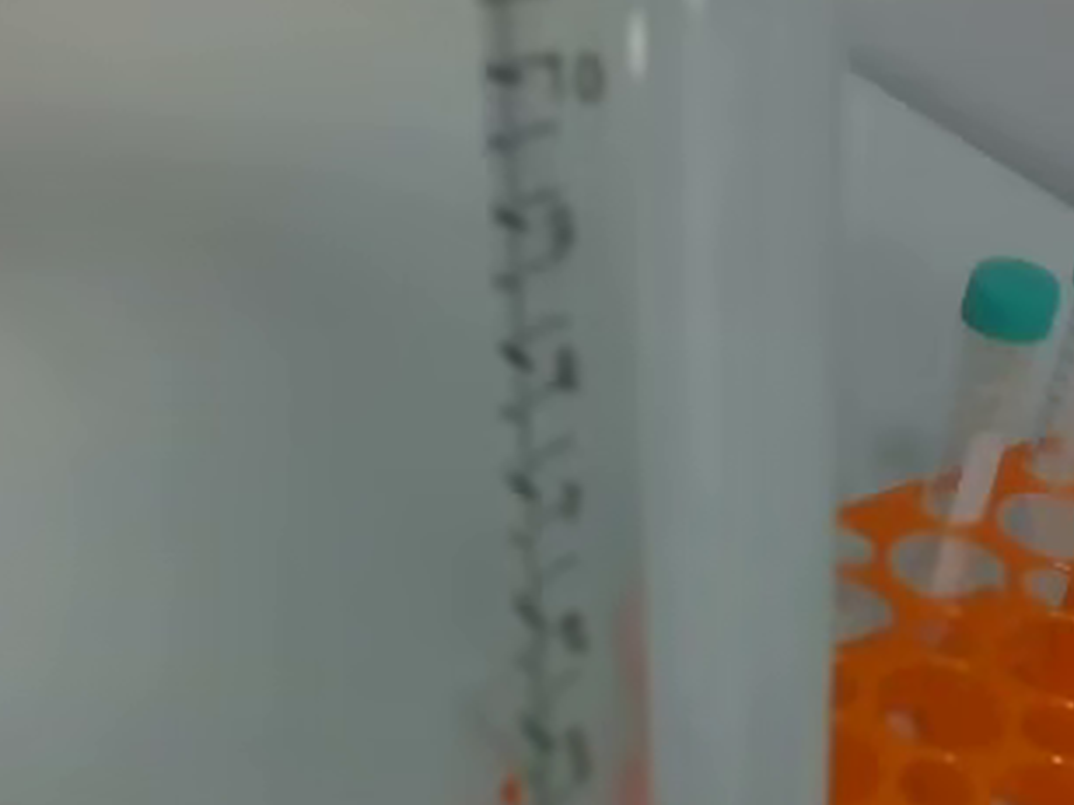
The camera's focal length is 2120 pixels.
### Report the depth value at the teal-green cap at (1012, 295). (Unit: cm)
46.3

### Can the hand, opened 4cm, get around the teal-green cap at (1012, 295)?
Yes.

